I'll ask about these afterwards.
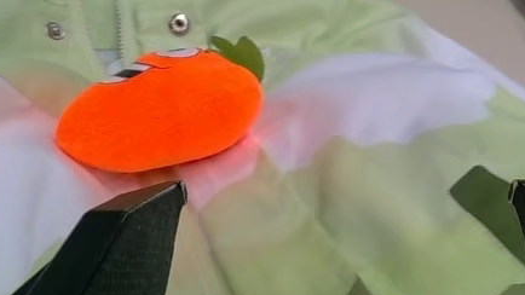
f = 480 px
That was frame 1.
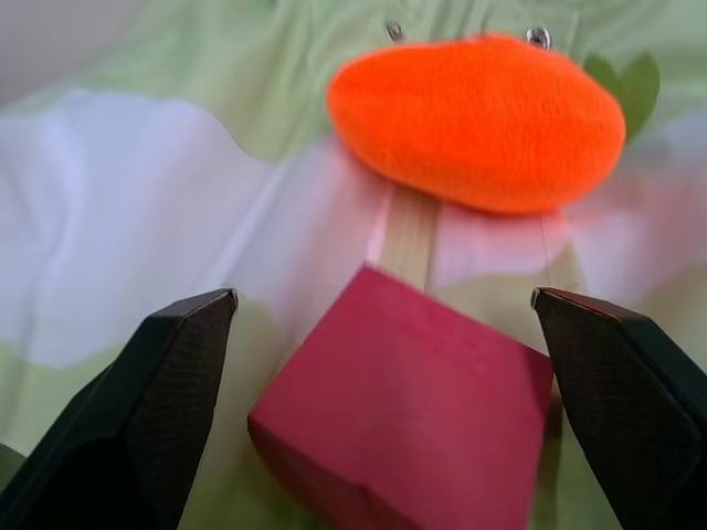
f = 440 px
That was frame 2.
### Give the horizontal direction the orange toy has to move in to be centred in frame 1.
Right

